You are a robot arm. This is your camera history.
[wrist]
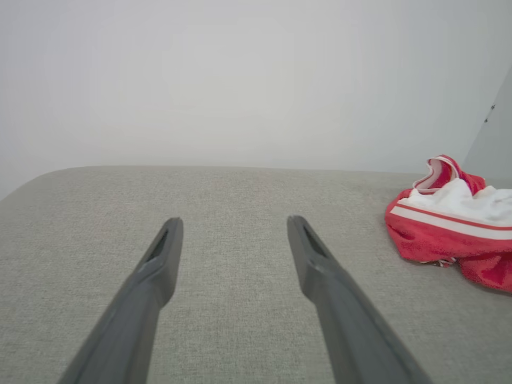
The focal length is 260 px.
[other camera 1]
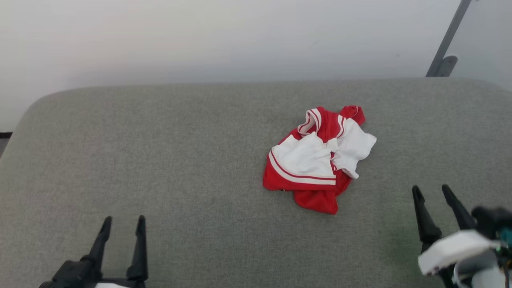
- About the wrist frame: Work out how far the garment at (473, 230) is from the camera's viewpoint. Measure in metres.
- about 0.267 meters
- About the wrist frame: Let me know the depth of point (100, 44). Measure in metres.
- about 0.488 meters
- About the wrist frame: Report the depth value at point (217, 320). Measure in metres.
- about 0.225 meters
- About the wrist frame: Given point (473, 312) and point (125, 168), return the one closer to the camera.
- point (473, 312)
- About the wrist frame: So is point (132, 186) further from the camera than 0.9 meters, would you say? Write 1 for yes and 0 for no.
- 0
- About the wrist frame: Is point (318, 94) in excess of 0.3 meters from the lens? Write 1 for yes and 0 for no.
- 1
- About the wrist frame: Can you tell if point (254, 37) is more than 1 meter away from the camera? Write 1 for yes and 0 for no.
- 0
